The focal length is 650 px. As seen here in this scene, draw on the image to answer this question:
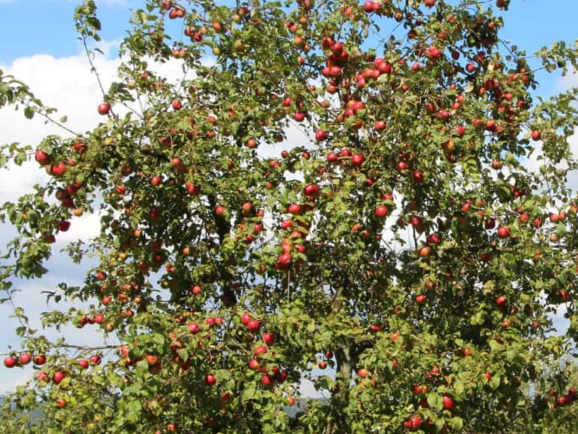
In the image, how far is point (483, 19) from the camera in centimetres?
868

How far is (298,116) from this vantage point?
8.20m

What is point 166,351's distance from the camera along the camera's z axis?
590 centimetres

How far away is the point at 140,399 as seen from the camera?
6.75 meters

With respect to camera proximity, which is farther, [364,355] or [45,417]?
[45,417]

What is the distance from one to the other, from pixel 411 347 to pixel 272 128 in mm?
3685

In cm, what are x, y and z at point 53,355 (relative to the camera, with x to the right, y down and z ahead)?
(-251, 148, 708)

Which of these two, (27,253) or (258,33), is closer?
(27,253)

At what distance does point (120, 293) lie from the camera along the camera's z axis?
8754mm

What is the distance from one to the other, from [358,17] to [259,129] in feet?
6.45

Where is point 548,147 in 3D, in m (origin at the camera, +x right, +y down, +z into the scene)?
(2.96, -0.79, 7.22)

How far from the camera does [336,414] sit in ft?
24.6

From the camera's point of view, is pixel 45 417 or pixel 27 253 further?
pixel 45 417

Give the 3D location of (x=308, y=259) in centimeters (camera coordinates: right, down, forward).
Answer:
(25, 55, 833)

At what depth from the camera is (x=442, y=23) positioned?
27.1 feet

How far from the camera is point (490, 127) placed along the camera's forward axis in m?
7.67

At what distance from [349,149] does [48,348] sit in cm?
405

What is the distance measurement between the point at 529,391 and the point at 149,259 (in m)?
8.44

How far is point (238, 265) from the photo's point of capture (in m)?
7.90

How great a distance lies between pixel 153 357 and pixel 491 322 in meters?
4.08

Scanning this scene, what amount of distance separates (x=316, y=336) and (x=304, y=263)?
151 cm
